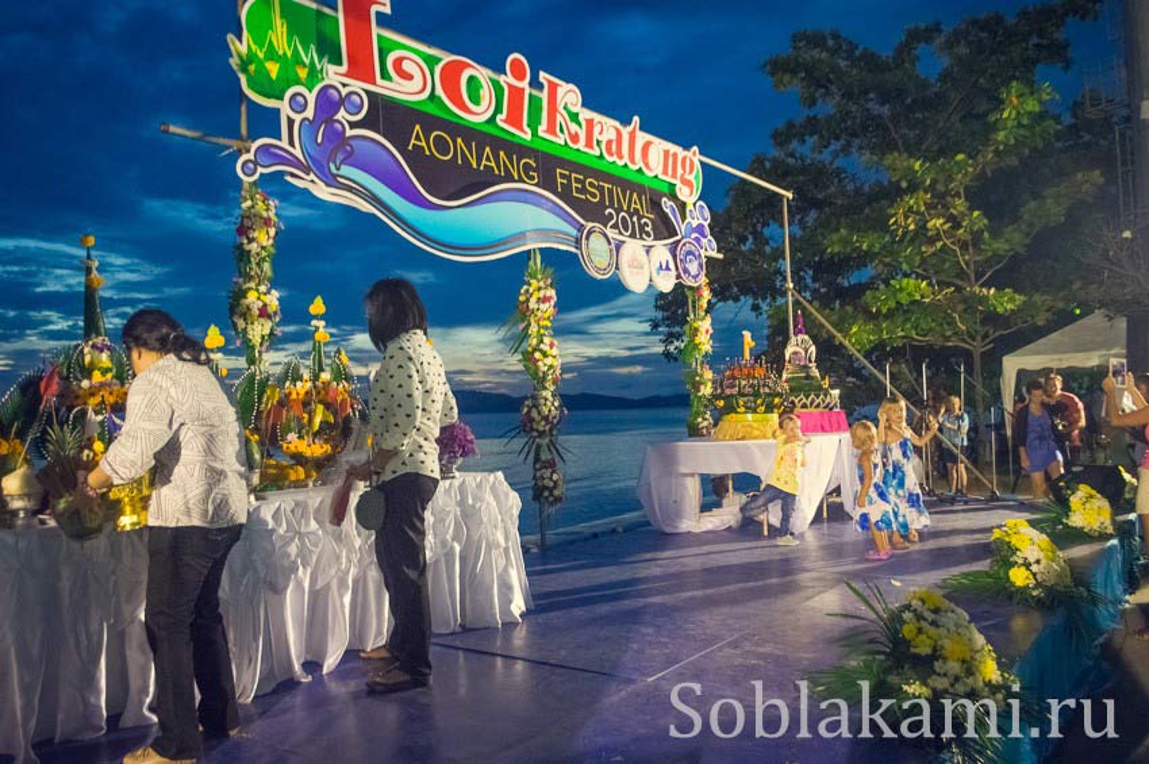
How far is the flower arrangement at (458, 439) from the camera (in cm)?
511.3
